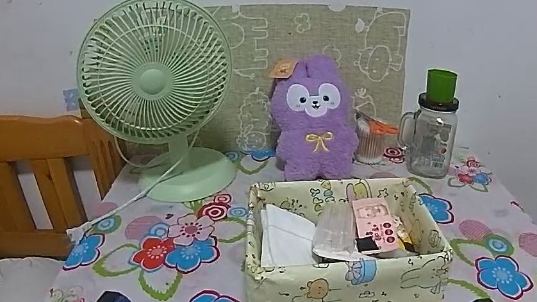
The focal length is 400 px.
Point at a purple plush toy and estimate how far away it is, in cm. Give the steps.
Position in the image: (309, 106)
Opposite edges: (276, 124), (350, 113)
Apparent size = √((350 - 276)² + (124 - 113)²) = 75 px
Physical size ≈ 12.9 cm
Depth = focal length × physical size / apparent size = 400 × 12.9 / 75 = 68.8 cm
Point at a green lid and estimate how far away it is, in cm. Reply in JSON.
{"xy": [441, 83], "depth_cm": 61.5}
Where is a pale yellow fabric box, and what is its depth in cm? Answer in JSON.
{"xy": [370, 291], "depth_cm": 35.9}
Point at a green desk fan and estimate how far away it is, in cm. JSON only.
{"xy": [153, 63], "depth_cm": 46.9}
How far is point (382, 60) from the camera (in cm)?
72.2
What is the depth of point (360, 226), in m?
0.425
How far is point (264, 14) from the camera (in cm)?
66.7
